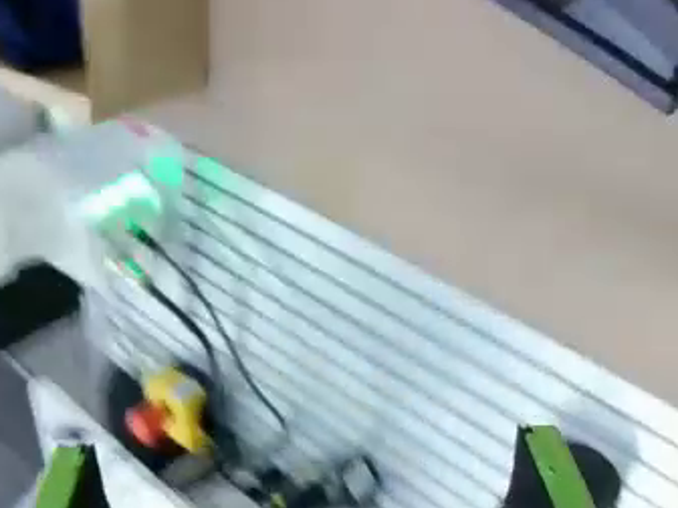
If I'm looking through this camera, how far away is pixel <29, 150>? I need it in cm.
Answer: 71 cm
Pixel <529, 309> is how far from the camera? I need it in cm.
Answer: 36 cm
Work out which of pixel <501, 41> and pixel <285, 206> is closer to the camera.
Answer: pixel <501, 41>
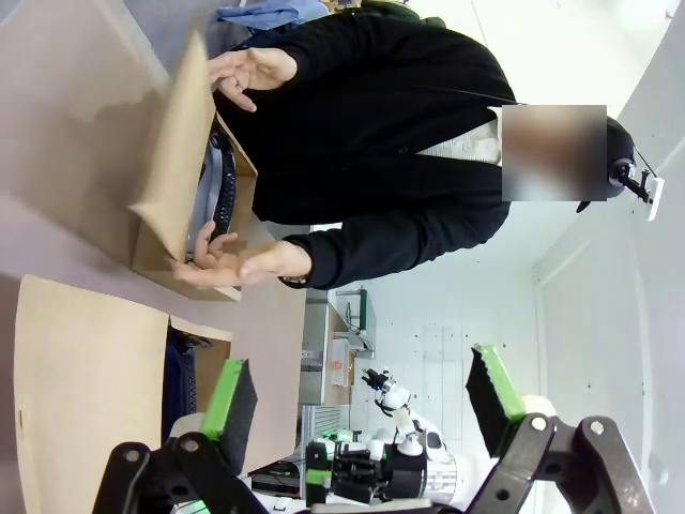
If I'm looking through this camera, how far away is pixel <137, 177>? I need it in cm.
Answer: 47 cm
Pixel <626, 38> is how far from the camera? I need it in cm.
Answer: 167 cm
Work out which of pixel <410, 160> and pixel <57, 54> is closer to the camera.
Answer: pixel <57, 54>
